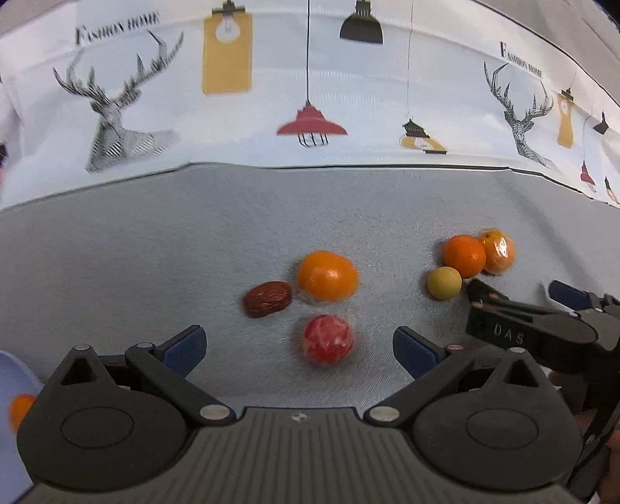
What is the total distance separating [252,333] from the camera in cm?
18.2

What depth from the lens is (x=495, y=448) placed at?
0.130 ft

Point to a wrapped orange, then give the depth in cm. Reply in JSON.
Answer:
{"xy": [326, 275], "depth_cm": 18.3}

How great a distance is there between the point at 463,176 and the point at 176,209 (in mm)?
310

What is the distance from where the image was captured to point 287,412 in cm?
6.0

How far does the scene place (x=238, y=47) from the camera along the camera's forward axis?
27.7 cm

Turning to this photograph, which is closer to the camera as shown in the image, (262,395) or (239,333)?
(262,395)

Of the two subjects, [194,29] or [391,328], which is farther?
[194,29]

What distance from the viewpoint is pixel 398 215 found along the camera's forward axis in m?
0.250

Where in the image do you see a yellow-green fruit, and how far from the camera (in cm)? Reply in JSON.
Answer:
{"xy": [444, 282], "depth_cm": 19.8}

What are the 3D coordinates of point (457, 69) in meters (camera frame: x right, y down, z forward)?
(0.225, -0.273, 0.307)

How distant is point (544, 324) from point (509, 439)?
4.84 inches

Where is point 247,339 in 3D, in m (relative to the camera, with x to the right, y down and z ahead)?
(-0.035, 0.053, 0.180)

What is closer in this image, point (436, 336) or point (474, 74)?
point (436, 336)

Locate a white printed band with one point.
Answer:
(310, 97)

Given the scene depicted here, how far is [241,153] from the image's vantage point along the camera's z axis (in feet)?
0.927

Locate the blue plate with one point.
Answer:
(11, 371)

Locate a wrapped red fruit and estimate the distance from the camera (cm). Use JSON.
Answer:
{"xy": [326, 340], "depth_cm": 16.3}

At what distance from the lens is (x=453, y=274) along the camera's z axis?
19.8cm

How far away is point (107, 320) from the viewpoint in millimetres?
175

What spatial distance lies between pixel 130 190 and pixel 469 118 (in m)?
0.458

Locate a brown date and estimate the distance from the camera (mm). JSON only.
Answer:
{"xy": [267, 298], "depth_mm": 187}

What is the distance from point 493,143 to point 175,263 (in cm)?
44.6
